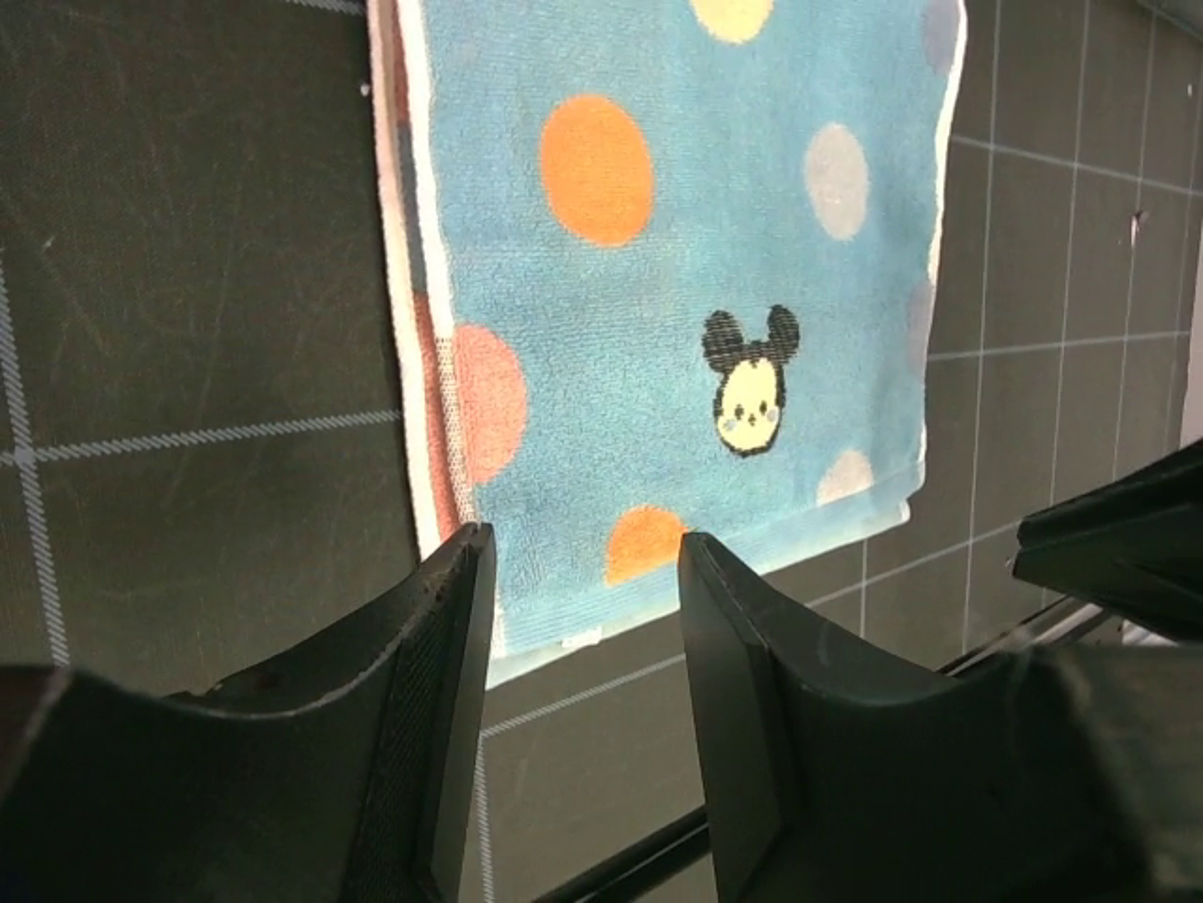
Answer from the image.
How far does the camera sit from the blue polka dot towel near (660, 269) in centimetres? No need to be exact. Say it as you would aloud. Twenty-five centimetres.
